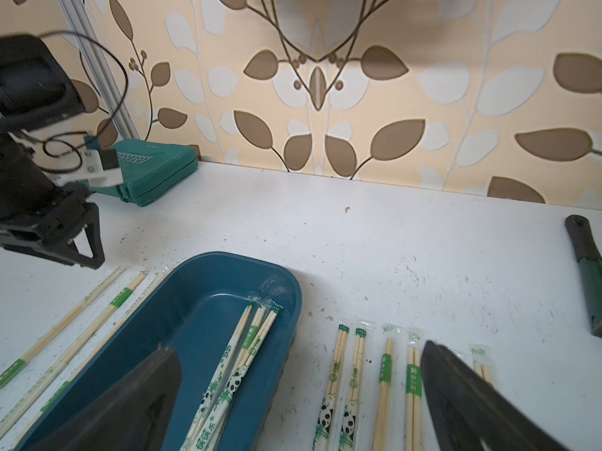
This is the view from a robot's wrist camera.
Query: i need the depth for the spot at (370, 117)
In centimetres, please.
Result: Around 51.1 cm.
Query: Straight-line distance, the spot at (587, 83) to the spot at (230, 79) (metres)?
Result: Around 0.622 m.
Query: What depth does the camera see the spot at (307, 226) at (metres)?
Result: Around 0.461 m.
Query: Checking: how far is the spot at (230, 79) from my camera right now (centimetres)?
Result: Around 56.0 cm.
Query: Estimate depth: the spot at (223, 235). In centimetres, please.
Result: Around 45.5 cm.
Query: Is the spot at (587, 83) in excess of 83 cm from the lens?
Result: No.
